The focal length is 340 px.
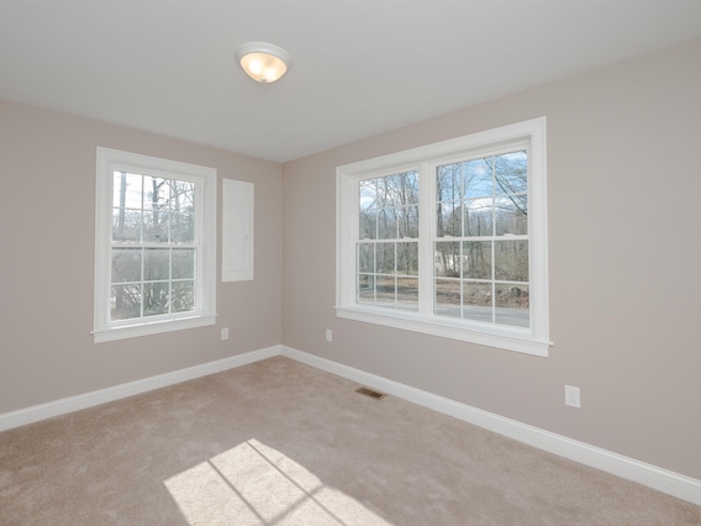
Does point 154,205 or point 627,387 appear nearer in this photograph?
point 627,387

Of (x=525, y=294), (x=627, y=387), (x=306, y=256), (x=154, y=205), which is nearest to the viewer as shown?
(x=627, y=387)

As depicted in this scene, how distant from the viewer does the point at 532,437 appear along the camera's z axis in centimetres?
245

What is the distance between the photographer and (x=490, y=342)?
105 inches

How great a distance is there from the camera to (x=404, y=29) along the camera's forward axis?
72.7 inches

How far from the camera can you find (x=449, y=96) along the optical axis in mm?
2621

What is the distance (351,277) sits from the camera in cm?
386

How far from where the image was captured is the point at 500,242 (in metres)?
2.77

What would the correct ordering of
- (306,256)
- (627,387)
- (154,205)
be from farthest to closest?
(306,256), (154,205), (627,387)

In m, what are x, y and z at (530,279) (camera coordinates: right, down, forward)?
(1.31, 0.12, 2.54)

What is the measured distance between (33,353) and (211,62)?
2.65 m

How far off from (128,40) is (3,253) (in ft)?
6.36

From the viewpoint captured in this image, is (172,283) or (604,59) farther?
(172,283)

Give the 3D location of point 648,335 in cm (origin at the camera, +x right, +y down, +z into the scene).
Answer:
(176, 43, 208)

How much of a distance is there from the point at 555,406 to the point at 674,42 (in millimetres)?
2306

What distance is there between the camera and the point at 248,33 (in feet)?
6.05

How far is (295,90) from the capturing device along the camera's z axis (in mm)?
2472

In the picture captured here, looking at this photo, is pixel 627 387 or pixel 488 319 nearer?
pixel 627 387

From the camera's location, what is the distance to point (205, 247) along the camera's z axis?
376 cm

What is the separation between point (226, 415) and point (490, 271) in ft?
8.15

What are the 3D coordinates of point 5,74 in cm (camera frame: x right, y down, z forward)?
(-229, -125, 217)

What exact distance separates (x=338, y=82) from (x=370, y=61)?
12.4 inches

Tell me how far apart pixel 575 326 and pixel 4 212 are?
4221 millimetres
